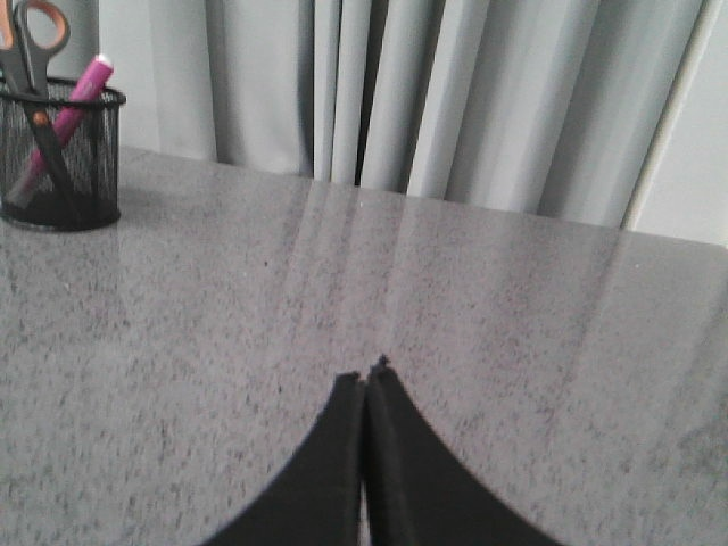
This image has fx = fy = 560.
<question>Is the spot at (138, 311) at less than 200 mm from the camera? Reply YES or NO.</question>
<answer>NO.</answer>
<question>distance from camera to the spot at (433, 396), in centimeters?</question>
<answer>29.7</answer>
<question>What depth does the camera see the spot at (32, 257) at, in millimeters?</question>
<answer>363</answer>
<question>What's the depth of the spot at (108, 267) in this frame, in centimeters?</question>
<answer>36.6</answer>
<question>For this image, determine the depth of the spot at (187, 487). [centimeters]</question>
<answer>21.6</answer>
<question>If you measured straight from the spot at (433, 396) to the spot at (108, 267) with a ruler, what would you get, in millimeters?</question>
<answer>226</answer>
